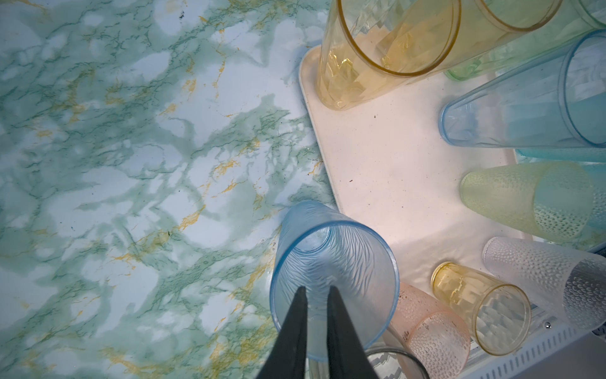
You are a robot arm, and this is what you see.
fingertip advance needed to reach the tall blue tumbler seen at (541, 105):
11.6cm
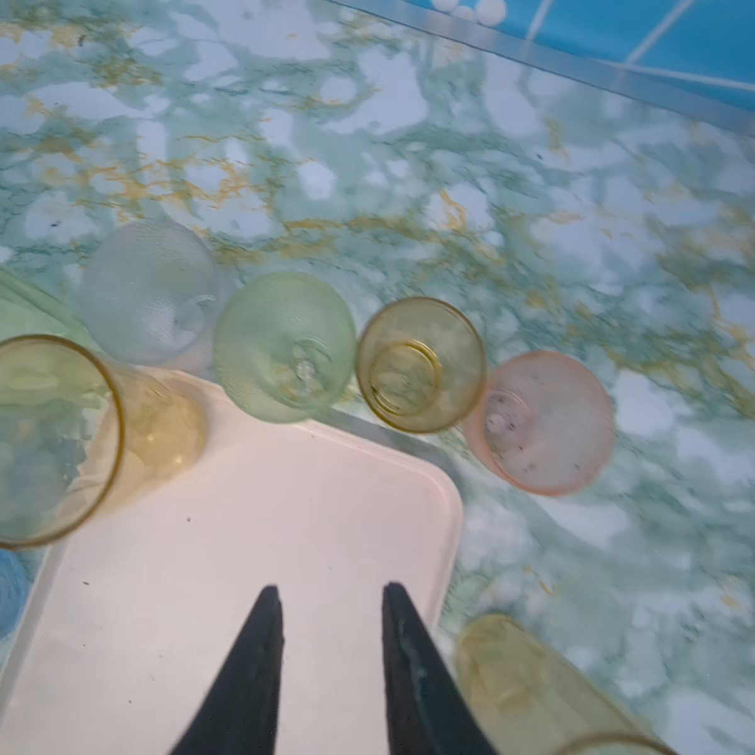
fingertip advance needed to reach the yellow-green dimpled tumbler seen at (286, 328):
15.3cm
